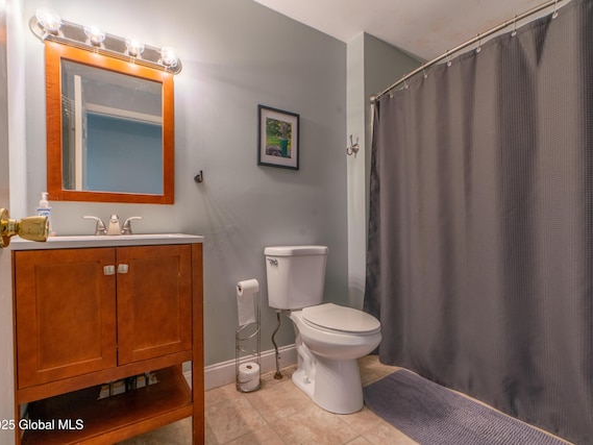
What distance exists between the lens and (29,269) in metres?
0.95

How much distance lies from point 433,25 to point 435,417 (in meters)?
2.34

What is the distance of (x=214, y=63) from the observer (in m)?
1.71

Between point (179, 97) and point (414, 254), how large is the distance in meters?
1.58

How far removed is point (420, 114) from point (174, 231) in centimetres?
154

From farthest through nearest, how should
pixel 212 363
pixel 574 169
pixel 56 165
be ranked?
pixel 212 363
pixel 56 165
pixel 574 169

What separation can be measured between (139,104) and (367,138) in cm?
140

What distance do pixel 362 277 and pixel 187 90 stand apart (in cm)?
161

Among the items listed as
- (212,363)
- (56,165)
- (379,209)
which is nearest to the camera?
(56,165)

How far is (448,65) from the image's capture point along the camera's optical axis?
5.14 feet

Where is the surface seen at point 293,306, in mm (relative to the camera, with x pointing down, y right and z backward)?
(494, -14, -1744)

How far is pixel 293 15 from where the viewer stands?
194 cm

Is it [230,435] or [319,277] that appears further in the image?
[319,277]

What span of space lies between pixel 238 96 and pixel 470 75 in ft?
4.15

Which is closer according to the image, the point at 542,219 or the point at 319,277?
the point at 542,219

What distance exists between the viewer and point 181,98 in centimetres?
162

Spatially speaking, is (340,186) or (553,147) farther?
(340,186)

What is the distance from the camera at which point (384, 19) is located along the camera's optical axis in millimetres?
1939

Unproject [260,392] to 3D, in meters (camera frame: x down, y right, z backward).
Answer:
(0.93, -0.20, -1.64)

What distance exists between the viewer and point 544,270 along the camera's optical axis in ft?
4.01

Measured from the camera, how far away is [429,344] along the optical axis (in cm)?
165

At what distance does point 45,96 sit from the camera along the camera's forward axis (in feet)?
4.38

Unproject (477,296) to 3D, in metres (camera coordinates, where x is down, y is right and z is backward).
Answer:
(0.37, 0.91, -1.45)
